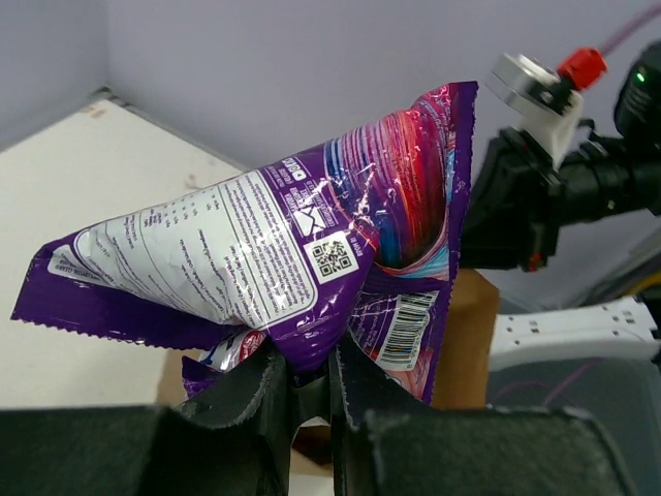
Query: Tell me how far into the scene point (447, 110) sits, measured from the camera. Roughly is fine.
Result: roughly 5 inches
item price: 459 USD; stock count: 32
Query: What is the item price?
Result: The item price is 459 USD.
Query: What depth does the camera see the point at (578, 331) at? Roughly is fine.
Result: roughly 19 inches
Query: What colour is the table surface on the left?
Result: Off-white
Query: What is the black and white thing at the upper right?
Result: It looks like part of a robot arm, with a red piece on top.
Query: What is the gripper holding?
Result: The gripper is holding a shiny purple packet with a white printed label.
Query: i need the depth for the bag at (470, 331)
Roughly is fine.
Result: roughly 14 inches
